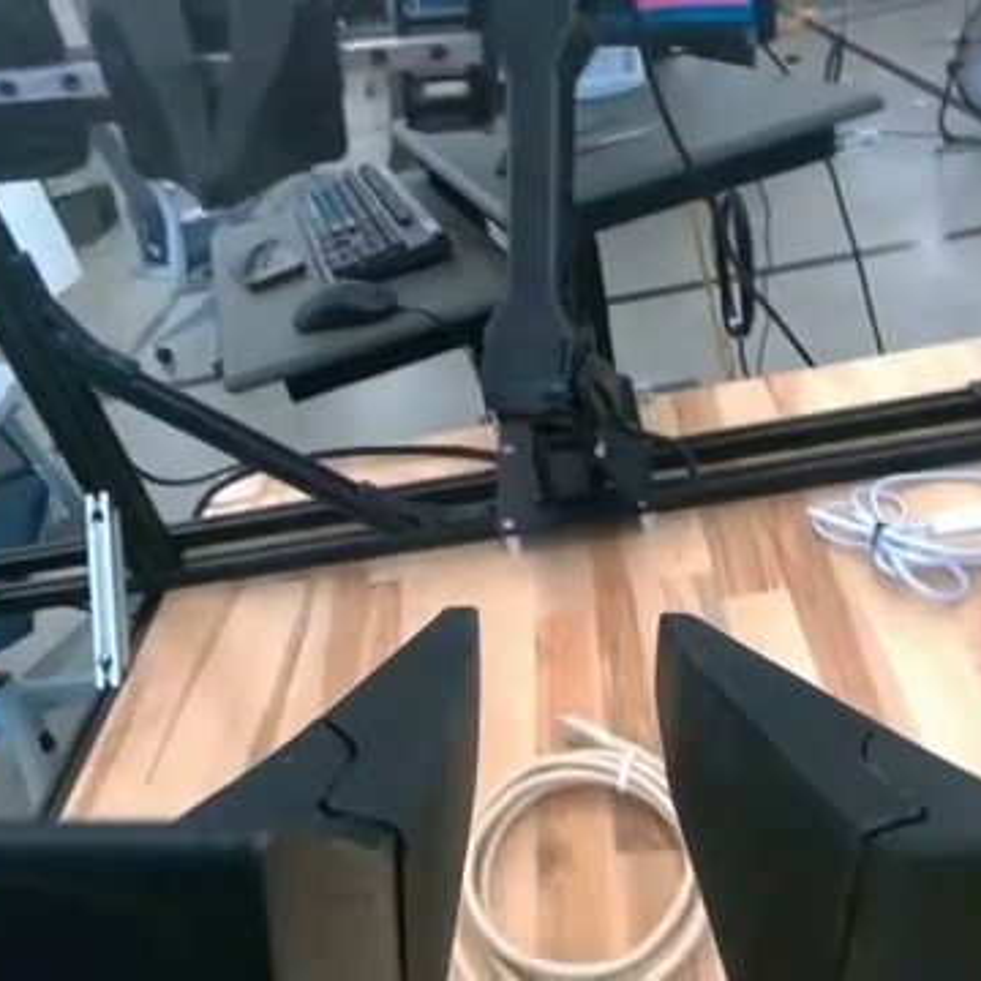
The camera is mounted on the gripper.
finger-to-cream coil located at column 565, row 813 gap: 16.3 in
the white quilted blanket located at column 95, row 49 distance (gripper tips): no white quilted blanket in this image
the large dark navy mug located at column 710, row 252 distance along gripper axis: not in view
